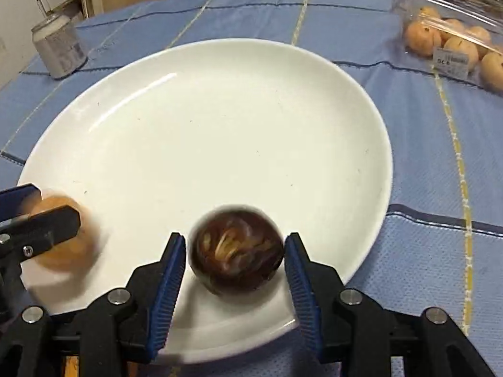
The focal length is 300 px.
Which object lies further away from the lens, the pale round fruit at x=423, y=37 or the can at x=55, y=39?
The can.

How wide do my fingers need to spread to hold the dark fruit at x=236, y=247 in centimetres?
Approximately 3.9 cm.

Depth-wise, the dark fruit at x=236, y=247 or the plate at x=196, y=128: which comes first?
The dark fruit.

